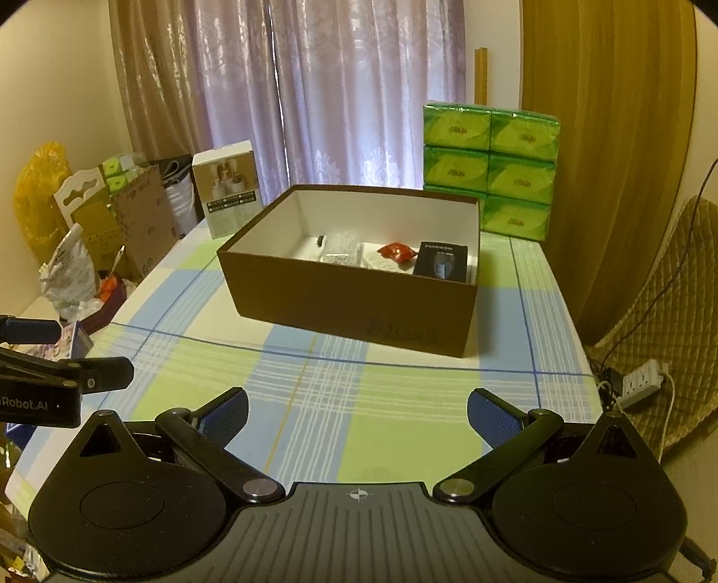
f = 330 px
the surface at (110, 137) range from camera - 137.9 cm
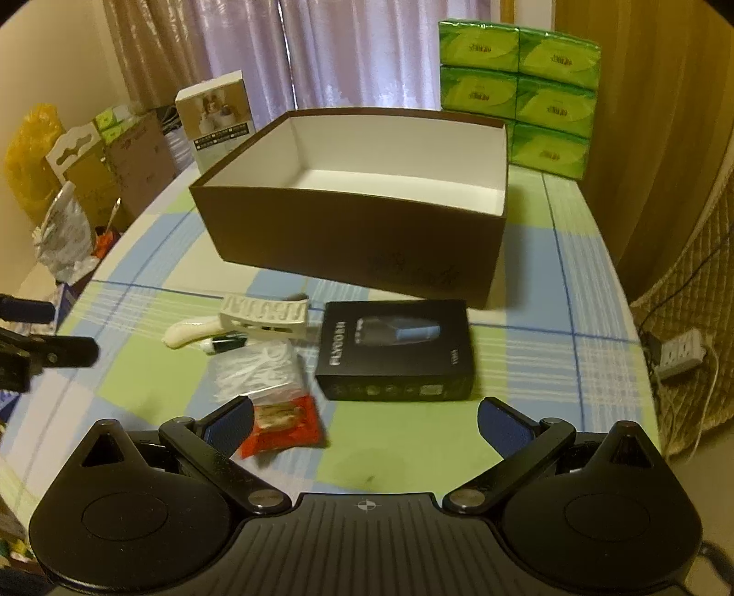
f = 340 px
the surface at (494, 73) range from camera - 41.2 cm
